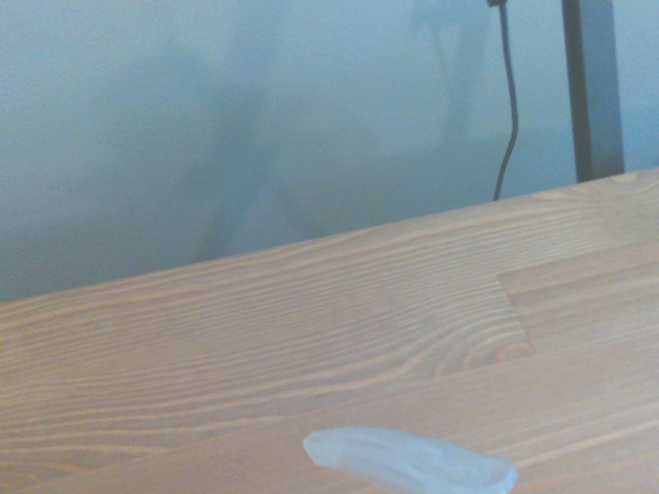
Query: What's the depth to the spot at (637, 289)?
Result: About 29.9 cm from the camera.
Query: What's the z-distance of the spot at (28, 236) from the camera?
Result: It's roughly 63.7 cm from the lens.
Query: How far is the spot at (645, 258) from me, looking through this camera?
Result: It's about 30.8 cm away.
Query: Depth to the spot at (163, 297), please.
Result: I'd estimate 28.1 cm.
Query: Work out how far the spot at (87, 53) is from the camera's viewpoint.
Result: The camera is 49.2 cm from the spot at (87, 53).
